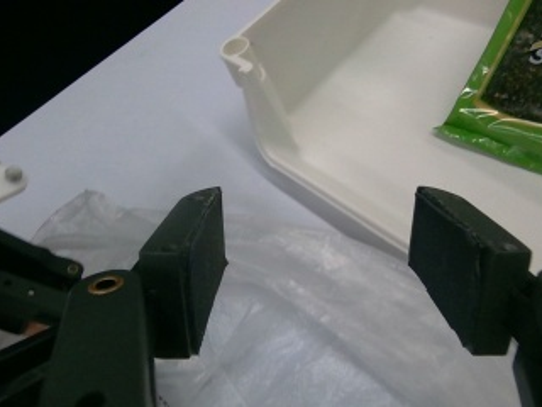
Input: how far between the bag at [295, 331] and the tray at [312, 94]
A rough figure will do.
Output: Straight line: 18 centimetres.
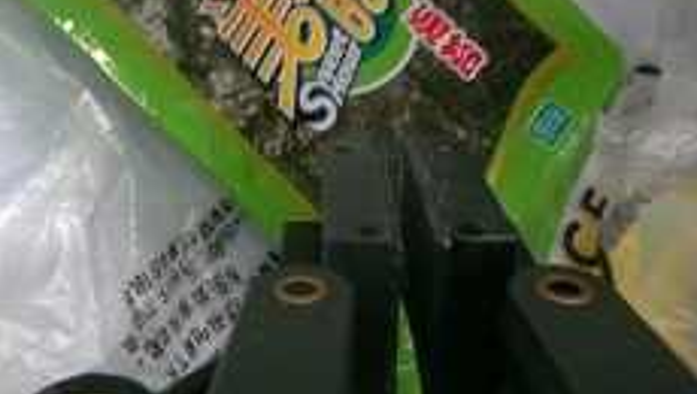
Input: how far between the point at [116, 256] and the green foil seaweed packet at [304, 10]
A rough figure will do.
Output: Straight line: 6 centimetres.
